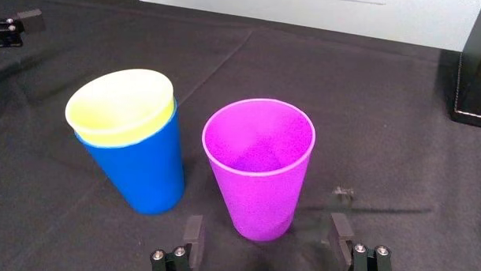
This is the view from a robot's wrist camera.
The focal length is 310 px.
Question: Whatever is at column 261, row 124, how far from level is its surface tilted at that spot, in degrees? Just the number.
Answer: 85

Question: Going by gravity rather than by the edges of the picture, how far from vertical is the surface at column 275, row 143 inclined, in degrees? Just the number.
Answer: 5

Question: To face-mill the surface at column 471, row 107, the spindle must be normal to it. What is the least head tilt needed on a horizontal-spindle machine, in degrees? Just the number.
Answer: 1

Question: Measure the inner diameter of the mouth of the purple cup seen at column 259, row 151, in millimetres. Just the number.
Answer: 59

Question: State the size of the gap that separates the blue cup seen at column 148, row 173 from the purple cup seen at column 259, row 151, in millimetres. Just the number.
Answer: 21

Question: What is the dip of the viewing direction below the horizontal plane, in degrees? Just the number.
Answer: 43

